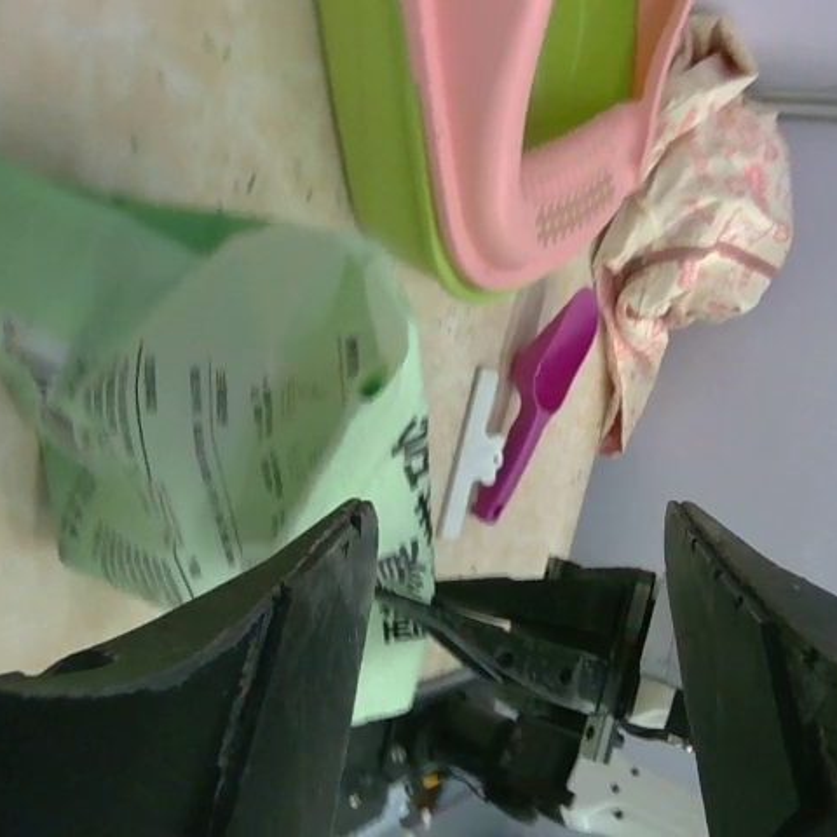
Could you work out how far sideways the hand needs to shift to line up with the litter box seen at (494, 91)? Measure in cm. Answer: left: 1.3 cm
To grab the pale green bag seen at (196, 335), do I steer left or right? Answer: left
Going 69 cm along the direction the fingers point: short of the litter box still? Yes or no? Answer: no
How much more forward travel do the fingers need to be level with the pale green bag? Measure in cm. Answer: 9.7 cm
